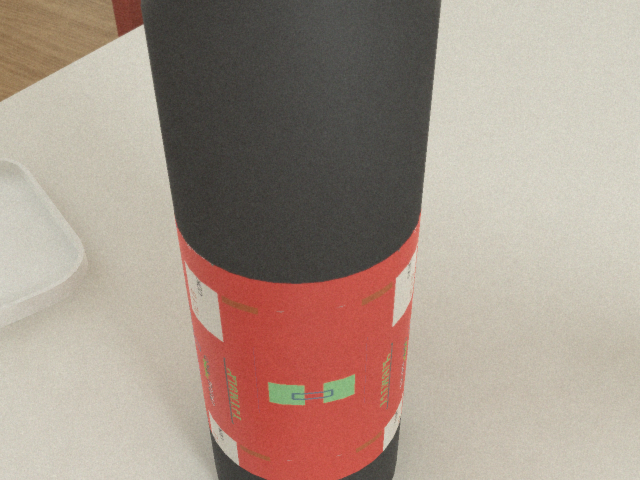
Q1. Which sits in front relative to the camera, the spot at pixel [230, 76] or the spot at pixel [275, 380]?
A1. the spot at pixel [230, 76]

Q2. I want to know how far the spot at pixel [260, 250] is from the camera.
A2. 9.7 inches

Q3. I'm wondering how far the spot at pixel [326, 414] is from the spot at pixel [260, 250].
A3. 3.3 inches

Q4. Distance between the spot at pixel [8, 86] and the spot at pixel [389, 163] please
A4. 87.5 inches

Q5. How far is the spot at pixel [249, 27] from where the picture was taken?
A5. 8.0 inches

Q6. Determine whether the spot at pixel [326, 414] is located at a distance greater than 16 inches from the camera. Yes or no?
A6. no

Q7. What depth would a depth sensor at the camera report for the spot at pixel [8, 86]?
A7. 88.0 inches

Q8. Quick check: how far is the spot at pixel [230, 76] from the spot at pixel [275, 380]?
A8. 4.8 inches

